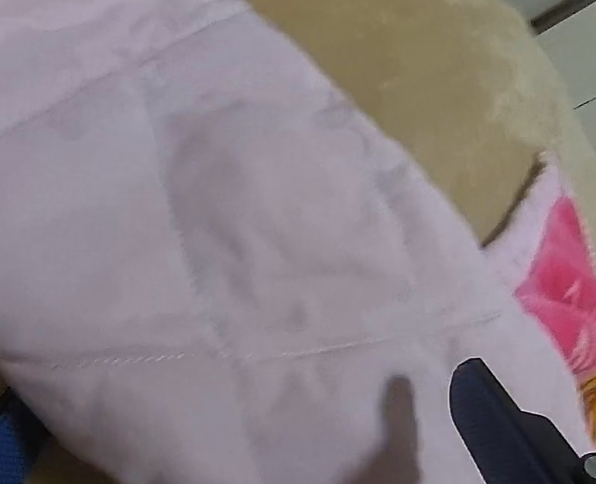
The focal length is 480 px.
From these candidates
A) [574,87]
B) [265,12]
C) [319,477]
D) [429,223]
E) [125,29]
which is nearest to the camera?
[319,477]

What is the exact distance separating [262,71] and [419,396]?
0.112m

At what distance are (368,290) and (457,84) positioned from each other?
1.086ft

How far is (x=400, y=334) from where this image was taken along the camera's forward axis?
0.436ft

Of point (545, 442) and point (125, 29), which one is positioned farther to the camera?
point (125, 29)

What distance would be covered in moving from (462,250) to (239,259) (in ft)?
0.314

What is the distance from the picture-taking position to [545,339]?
0.673ft

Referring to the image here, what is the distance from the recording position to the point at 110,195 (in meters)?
0.102

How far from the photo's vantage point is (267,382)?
0.342 feet

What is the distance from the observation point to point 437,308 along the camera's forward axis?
0.486ft

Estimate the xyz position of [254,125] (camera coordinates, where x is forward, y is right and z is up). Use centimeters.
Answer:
(13.4, -1.2, 3.3)

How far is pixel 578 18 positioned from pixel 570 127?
140.4cm

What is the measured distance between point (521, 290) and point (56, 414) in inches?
10.81

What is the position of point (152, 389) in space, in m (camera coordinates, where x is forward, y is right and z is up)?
(0.089, -0.029, -0.030)

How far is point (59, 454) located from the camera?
0.308 feet

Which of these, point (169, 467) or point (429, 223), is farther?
point (429, 223)

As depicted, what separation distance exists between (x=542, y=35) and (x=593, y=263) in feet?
6.393

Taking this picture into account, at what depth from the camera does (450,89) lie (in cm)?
38.0

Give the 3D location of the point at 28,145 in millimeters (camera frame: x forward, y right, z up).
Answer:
(95, -61, 22)

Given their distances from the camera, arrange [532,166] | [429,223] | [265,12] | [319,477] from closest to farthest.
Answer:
[319,477] < [429,223] < [265,12] < [532,166]

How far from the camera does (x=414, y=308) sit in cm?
14.1

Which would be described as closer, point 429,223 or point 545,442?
point 545,442

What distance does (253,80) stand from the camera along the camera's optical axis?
146 millimetres
